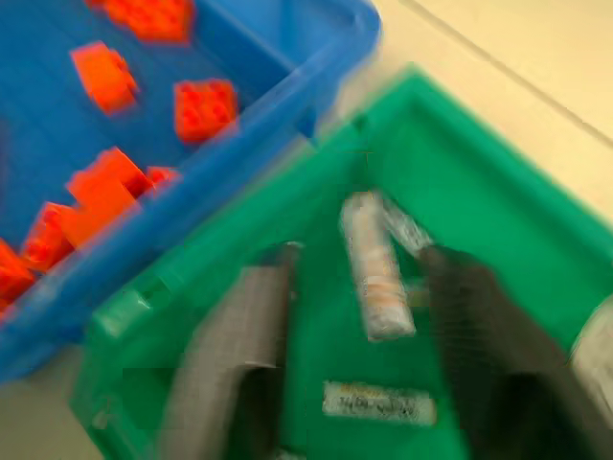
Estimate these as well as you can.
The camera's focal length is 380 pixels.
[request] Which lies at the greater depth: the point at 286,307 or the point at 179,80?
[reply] the point at 179,80
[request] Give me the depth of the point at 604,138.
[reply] 0.226m
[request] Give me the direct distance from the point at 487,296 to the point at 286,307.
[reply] 0.037m
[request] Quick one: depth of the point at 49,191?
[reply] 0.198m
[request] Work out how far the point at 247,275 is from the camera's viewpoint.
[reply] 0.075m
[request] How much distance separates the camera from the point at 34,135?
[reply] 0.210m
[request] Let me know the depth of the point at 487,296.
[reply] 0.070m
